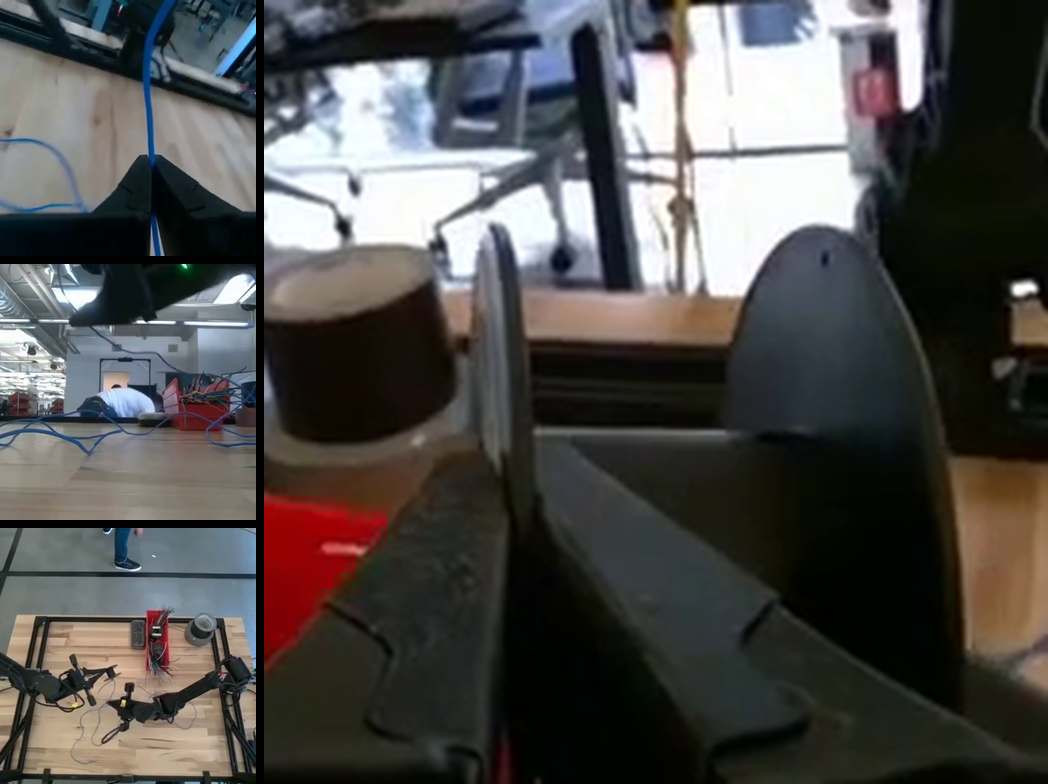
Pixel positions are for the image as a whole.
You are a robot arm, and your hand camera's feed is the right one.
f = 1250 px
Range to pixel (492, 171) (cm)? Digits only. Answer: 331.6
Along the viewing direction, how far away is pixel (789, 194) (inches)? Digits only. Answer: 129.5
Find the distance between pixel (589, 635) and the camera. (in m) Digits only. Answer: 0.078
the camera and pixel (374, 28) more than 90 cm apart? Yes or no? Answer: Yes
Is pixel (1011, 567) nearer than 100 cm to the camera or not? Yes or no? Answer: Yes
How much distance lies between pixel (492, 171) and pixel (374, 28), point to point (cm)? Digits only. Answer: 123.1
